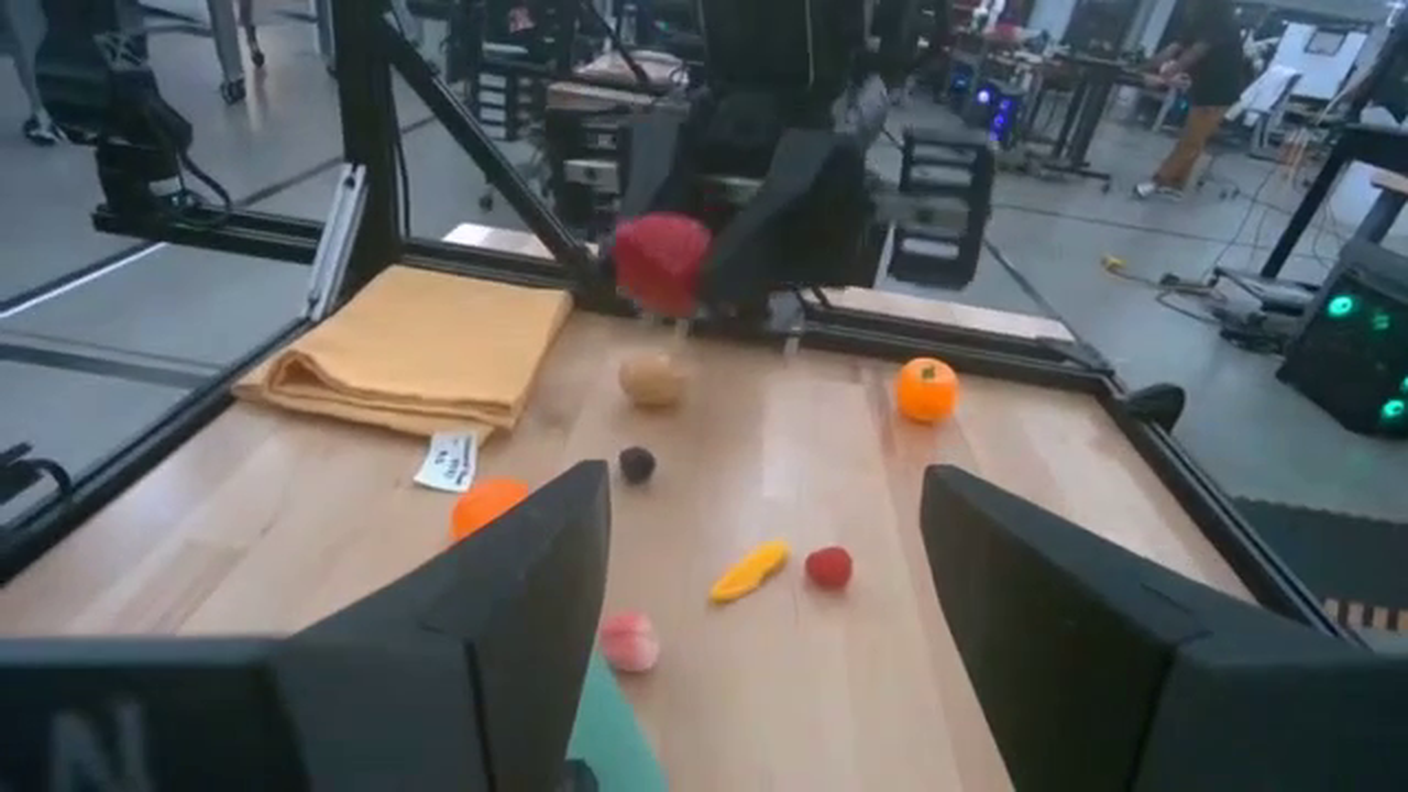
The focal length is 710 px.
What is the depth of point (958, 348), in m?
0.71
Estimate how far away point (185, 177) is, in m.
0.71
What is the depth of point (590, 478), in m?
0.10
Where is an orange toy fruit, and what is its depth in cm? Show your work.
Pixel: (927, 386)
Edges: (896, 390), (958, 390)
Size in pixels = 958 − 896 = 62 px
Real size ≈ 5.0 cm
Distance = focal length × real size / size in pixels = 710 × 5.0 / 62 = 57.3 cm
